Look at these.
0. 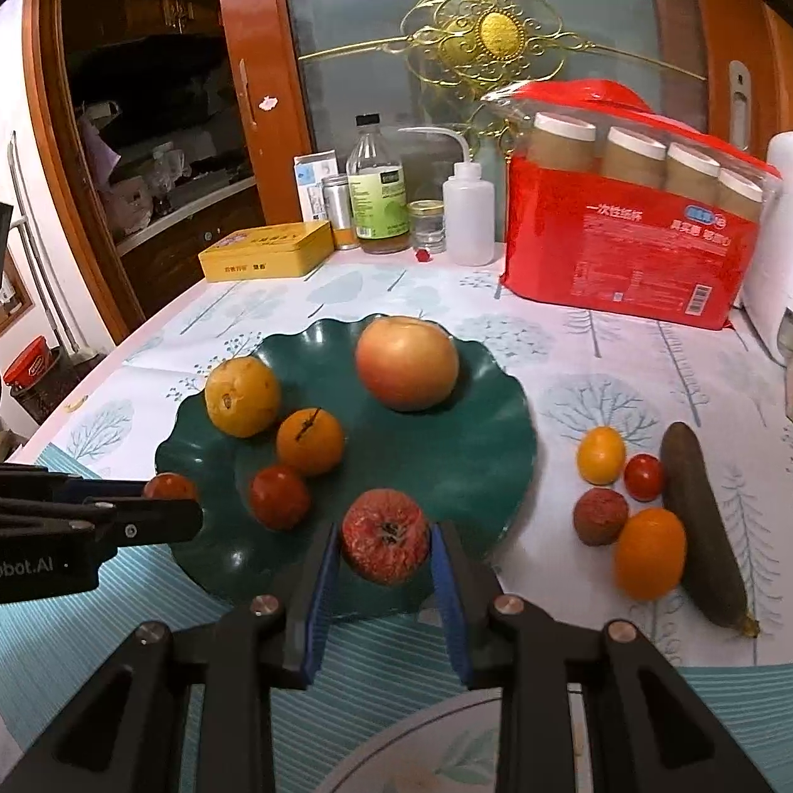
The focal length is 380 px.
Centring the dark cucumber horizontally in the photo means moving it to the left.
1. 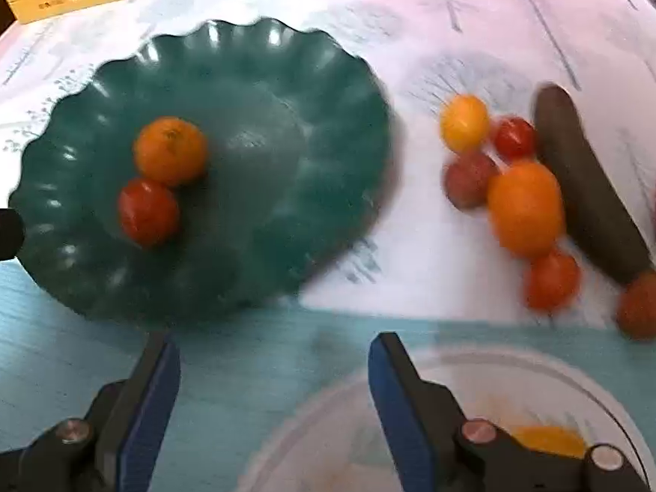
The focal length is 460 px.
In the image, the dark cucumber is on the right.
